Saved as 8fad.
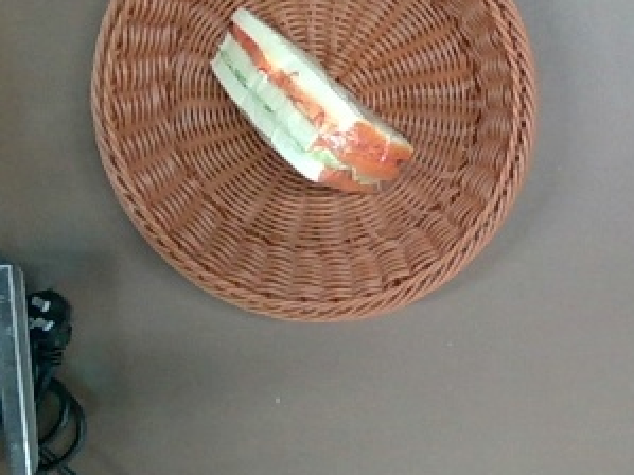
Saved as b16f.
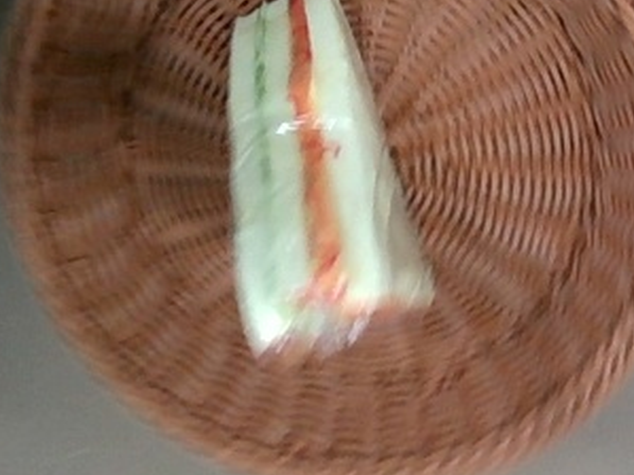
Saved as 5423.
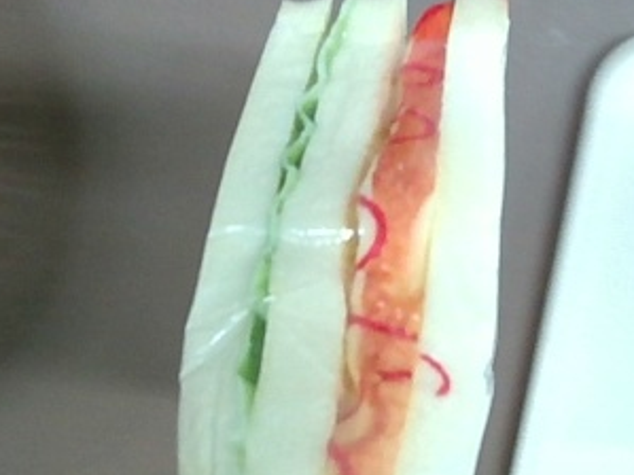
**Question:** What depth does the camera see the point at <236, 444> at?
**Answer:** 4.7 inches.

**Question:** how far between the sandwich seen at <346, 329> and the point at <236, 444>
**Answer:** 0.9 inches.

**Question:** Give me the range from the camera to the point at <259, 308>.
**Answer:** 5.1 inches.

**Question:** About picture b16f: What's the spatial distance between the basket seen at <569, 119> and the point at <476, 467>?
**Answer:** 6.3 inches.

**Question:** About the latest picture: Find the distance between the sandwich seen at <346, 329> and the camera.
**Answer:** 4.9 inches.

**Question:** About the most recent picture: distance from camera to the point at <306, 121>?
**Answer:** 5.9 inches.

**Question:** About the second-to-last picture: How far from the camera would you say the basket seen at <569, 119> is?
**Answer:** 14.0 inches.

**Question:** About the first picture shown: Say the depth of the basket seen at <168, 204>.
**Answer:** 23.3 inches.

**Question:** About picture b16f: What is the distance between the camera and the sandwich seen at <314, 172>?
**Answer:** 11.4 inches.

